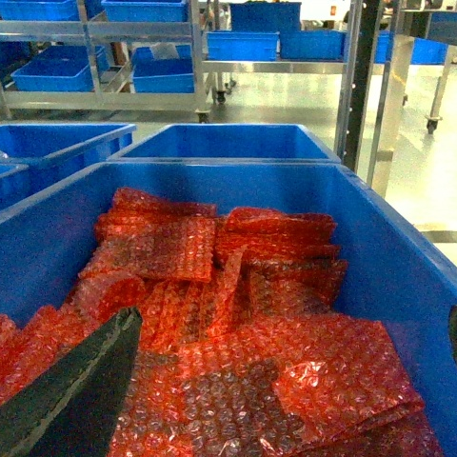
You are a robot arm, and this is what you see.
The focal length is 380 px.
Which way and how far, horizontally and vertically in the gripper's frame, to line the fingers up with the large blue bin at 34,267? 21.8 cm to the left, then 12.9 cm down.
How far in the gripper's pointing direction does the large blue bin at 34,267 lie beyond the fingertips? About 20.9 cm.
